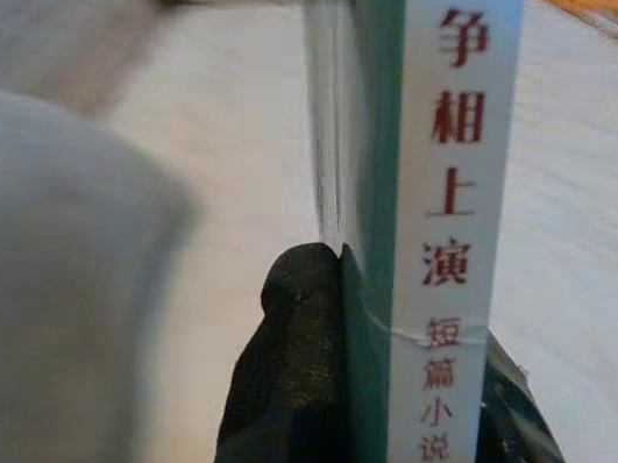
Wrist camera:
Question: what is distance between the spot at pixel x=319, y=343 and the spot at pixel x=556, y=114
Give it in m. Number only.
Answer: 0.546

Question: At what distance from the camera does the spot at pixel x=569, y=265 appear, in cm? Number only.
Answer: 34.1

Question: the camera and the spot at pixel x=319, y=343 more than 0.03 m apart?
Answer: yep

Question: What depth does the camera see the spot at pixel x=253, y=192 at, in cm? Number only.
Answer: 43.9

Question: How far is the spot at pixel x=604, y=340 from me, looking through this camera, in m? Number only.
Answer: 0.291

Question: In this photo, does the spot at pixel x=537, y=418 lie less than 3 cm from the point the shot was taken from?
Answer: nope

